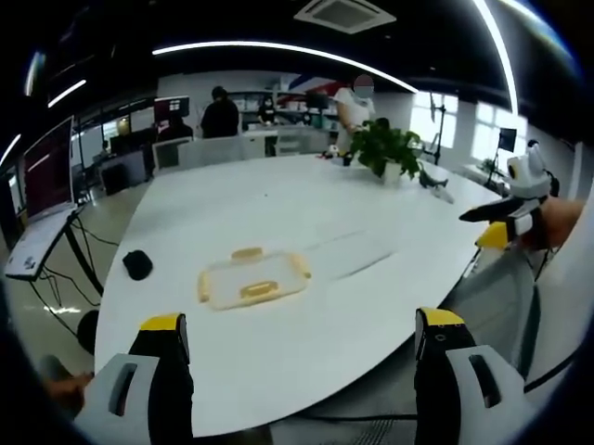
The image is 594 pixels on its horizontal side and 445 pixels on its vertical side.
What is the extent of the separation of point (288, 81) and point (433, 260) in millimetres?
5347

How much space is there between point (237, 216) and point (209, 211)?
10.1 cm

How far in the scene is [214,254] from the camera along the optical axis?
39.5 centimetres

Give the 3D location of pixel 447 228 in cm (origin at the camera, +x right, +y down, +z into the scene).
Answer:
(49.1, 1.9, 53.1)

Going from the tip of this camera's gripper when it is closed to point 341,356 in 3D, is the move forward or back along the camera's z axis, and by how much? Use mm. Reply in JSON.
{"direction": "forward", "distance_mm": 99}

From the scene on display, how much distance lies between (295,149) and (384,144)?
2186mm

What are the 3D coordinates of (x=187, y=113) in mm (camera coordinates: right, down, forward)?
(-1609, -1545, 2122)

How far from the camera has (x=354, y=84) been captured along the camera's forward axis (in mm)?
1398

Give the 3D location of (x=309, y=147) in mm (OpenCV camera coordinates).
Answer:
(111, -1110, 2767)

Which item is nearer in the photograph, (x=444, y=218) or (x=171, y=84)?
(x=444, y=218)

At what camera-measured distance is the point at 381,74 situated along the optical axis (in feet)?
12.42

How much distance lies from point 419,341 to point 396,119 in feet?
21.38

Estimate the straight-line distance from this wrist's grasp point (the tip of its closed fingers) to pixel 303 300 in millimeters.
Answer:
202

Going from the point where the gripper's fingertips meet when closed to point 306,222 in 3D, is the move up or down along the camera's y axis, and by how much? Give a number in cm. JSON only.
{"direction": "up", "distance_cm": 5.3}

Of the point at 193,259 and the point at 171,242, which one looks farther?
the point at 171,242

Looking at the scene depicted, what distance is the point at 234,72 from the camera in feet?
11.01

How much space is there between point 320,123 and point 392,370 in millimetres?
4141

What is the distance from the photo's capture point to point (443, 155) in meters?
3.97

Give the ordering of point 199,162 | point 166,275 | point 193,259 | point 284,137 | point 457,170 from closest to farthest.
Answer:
point 166,275, point 193,259, point 199,162, point 284,137, point 457,170

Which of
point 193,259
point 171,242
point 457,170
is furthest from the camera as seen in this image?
point 457,170

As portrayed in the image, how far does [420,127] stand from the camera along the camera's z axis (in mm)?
4347

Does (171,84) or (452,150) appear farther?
(452,150)

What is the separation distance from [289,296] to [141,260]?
32.7 centimetres

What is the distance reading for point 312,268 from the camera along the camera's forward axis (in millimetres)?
378

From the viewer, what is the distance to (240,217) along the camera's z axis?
533mm

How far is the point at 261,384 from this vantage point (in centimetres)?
18.3

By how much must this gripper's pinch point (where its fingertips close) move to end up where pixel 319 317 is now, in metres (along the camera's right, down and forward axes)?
(0.030, 0.098, 0.159)
